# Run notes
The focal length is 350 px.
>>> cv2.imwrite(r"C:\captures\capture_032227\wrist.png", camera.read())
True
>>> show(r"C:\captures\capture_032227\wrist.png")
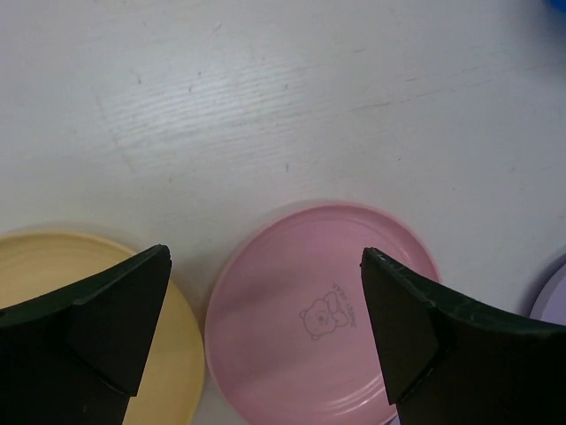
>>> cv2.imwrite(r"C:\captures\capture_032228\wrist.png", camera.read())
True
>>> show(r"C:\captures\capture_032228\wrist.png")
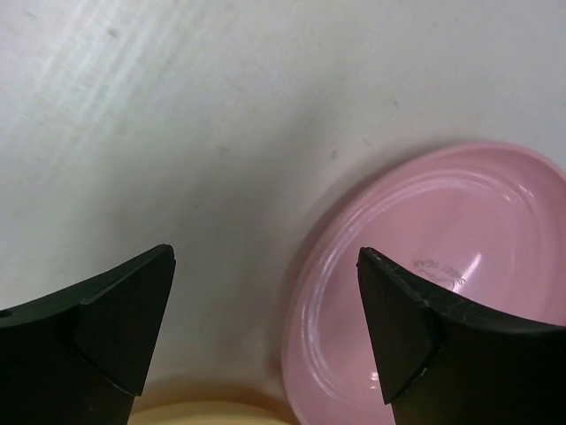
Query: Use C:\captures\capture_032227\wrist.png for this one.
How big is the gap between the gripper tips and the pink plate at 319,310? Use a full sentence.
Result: The pink plate at 319,310 sits 6.2 inches from the gripper's fingertips.
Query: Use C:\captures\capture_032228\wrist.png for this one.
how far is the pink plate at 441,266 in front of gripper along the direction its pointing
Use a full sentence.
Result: Along where the gripper points, the separation between its tips and the pink plate at 441,266 is 1.1 inches.
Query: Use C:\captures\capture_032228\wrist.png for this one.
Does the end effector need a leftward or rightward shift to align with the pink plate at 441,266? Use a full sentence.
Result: The pink plate at 441,266 lies to the gripper's right.
